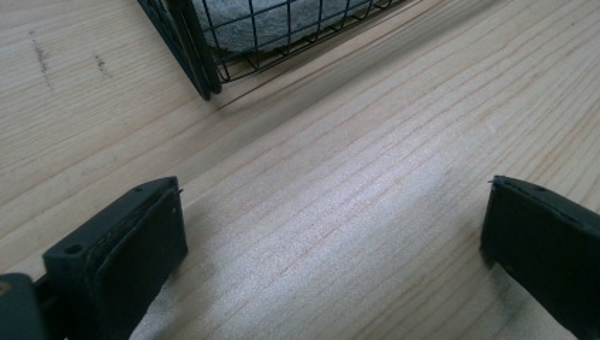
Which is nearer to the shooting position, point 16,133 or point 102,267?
point 102,267

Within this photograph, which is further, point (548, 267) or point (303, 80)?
point (303, 80)

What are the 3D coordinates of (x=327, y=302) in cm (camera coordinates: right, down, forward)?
(0.8, 3.9, 9.0)

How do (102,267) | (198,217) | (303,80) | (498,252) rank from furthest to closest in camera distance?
(303,80) → (198,217) → (498,252) → (102,267)

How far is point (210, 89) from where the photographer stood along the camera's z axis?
113mm

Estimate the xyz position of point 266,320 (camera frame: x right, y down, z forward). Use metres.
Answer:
(-0.010, 0.043, 0.088)

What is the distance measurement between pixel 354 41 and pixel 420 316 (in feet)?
0.369

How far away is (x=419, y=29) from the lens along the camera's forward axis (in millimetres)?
141

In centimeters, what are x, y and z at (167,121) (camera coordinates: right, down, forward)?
(-5.2, -1.9, 12.0)

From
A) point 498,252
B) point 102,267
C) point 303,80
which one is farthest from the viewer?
point 303,80

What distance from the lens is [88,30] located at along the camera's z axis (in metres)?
0.144

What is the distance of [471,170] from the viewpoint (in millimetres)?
109

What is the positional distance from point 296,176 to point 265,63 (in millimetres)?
56

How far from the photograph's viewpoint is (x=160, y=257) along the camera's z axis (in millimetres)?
73

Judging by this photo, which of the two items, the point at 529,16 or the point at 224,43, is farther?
the point at 529,16

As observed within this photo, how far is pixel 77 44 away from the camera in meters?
0.140

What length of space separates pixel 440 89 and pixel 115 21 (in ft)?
0.501

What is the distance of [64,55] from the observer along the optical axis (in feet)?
0.449

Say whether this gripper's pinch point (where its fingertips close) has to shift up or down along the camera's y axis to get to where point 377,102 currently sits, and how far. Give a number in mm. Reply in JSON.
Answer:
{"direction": "up", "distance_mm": 34}

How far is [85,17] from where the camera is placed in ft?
0.485

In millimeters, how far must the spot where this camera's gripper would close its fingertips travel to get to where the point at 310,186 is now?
9

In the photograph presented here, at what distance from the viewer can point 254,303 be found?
3.56 inches

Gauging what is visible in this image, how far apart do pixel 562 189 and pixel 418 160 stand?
49 millimetres

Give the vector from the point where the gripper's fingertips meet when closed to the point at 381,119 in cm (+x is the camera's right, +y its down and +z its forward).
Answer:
(2.2, -2.7, 0.5)

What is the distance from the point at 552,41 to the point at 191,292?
179mm

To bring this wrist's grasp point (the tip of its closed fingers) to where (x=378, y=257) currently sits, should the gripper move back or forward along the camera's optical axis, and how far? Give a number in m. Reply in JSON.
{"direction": "back", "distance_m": 0.018}

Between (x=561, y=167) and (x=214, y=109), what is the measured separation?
0.130 metres
